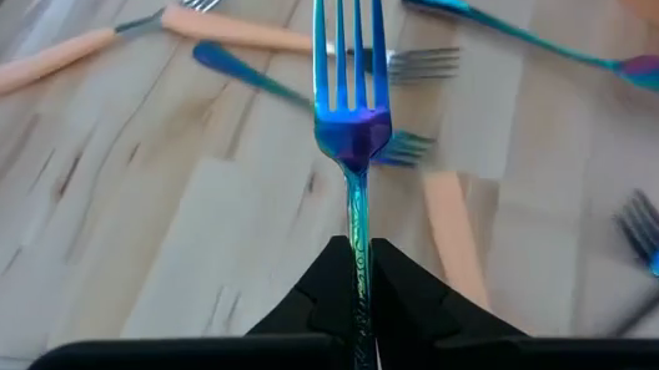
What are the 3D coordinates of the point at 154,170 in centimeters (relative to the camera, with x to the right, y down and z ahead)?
(-11.0, -0.9, 25.0)

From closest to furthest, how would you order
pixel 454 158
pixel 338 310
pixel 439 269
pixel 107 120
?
pixel 338 310, pixel 439 269, pixel 454 158, pixel 107 120

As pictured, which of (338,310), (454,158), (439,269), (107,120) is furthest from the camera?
(107,120)

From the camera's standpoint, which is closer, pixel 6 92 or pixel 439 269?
pixel 439 269

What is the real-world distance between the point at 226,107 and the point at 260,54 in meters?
0.045

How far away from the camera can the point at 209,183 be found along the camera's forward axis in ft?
0.796

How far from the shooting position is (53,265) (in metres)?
0.234

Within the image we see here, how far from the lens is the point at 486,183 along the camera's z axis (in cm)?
22.5

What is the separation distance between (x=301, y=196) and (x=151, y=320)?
0.348 ft

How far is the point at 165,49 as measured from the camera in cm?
28.4

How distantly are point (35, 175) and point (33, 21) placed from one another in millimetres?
138

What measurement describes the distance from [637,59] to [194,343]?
300 mm

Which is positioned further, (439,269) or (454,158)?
(454,158)

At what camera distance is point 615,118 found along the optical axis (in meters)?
0.231

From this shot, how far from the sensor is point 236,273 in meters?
0.221

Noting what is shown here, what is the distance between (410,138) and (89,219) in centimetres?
20.0

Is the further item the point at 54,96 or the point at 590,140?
the point at 54,96

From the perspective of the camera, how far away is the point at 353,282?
0.263ft

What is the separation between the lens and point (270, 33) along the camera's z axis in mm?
268

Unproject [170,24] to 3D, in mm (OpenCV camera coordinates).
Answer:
(-111, -113, 279)

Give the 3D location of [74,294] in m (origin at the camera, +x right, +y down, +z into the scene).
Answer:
(-0.146, 0.063, 0.226)

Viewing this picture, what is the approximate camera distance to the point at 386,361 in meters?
0.082

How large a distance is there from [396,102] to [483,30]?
3.07 inches
